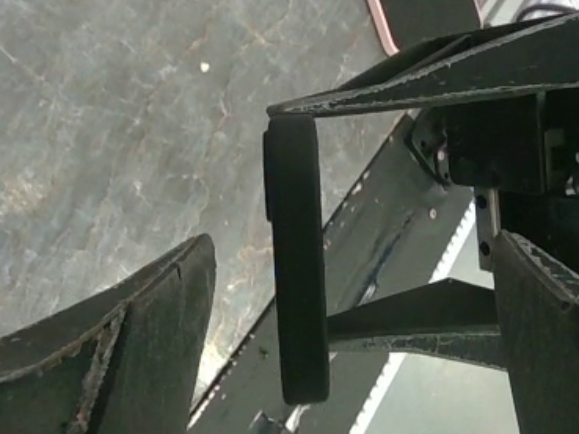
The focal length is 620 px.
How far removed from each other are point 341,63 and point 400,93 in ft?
1.09

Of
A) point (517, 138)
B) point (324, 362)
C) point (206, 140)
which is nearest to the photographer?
point (324, 362)

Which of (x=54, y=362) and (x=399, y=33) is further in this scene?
(x=399, y=33)

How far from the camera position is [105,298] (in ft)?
0.34

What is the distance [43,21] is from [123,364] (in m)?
0.33

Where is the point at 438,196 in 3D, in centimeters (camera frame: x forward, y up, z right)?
(55.8, 1.9, 13.8)

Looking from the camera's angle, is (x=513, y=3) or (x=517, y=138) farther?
(x=513, y=3)

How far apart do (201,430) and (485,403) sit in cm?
28.9

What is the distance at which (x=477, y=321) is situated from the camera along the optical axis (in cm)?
20.5

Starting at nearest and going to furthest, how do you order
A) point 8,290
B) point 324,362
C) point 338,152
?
point 324,362, point 8,290, point 338,152

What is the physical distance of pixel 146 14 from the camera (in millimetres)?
412

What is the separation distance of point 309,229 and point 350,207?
1.116 ft

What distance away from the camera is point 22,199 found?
0.36 meters

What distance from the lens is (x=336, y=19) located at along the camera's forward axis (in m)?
0.51

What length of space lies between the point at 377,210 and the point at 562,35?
1.151ft

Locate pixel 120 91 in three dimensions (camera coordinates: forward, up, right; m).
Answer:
(0.398, 0.080, -0.107)

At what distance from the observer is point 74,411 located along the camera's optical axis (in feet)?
0.27

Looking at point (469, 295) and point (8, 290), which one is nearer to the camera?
point (469, 295)

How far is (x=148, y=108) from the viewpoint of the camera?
407 millimetres

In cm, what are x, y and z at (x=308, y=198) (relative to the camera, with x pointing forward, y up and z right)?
(16.2, 0.5, 0.5)

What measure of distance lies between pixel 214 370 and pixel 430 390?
0.21m

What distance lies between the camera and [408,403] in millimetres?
517

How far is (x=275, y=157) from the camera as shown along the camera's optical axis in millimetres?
160
